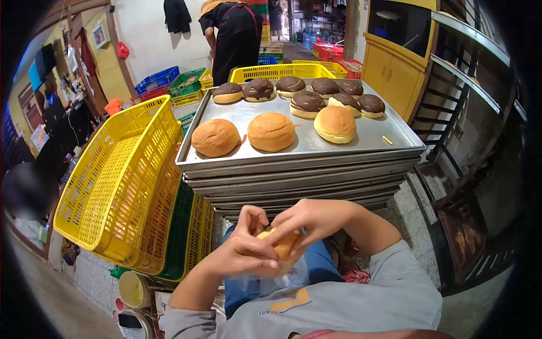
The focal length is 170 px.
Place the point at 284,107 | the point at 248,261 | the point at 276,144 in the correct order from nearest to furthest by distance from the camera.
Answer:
the point at 248,261 → the point at 276,144 → the point at 284,107

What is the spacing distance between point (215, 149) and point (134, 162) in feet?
0.771

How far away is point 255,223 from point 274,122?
22.4 cm

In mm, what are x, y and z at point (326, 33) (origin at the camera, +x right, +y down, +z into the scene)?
(1641, -3615, 3551)

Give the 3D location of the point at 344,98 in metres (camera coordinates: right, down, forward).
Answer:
(0.247, -0.213, 0.485)

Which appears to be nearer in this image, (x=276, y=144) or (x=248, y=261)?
(x=248, y=261)

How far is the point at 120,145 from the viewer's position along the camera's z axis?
61.4cm

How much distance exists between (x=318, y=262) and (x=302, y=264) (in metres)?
0.049

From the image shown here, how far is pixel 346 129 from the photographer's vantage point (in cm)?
39.1

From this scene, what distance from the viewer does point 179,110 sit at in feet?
6.486

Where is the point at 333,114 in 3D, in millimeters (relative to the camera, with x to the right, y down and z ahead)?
(167, -125, 396)

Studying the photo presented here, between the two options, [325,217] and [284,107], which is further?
[284,107]

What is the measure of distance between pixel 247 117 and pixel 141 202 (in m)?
0.403

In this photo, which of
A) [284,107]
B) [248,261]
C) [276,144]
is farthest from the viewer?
[284,107]

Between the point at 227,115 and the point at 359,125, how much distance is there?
0.413 metres

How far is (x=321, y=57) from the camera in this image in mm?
2531

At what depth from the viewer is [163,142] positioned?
1.726ft

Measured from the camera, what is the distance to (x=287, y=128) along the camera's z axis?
387mm

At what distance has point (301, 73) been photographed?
3.491 ft

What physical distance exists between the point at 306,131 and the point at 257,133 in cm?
14.9

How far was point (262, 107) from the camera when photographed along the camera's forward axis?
552 millimetres

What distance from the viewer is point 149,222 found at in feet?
1.323
